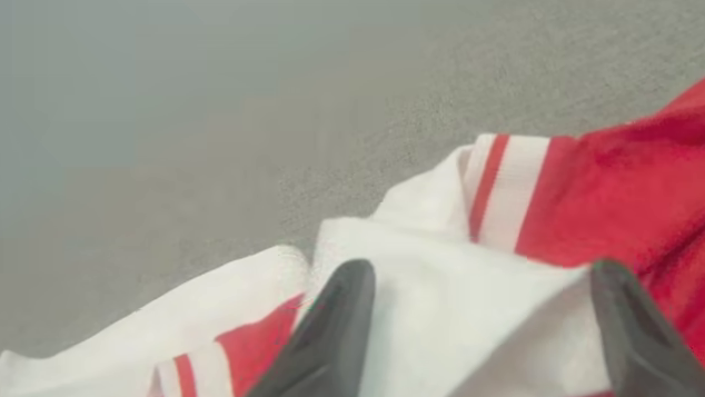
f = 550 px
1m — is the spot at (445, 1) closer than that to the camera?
Yes.
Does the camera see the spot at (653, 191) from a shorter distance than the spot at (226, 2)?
Yes.
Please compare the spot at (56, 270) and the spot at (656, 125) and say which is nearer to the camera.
The spot at (656, 125).
